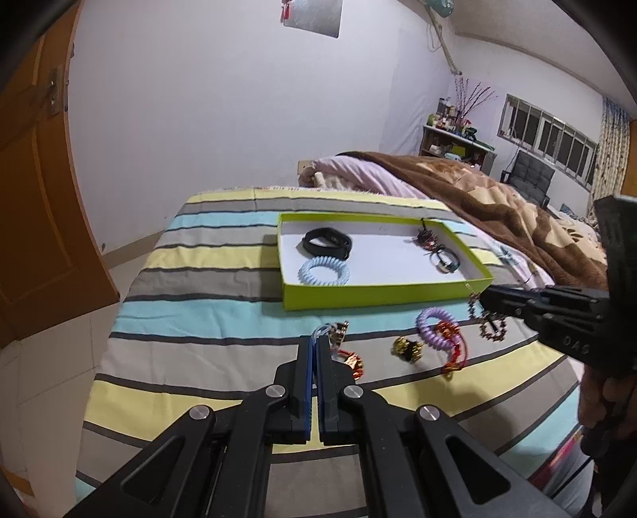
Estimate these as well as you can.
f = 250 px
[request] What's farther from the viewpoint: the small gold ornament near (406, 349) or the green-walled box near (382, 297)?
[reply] green-walled box
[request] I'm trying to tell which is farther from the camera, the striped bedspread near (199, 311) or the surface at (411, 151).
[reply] surface at (411, 151)
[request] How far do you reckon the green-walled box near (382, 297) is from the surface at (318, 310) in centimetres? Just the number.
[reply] 6.8
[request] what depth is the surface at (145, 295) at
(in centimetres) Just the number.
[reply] 22.9
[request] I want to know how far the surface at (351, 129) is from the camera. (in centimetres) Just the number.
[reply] 150.7
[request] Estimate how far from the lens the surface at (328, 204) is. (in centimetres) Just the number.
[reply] 44.3
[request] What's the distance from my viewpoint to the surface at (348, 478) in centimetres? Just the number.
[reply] 12.8
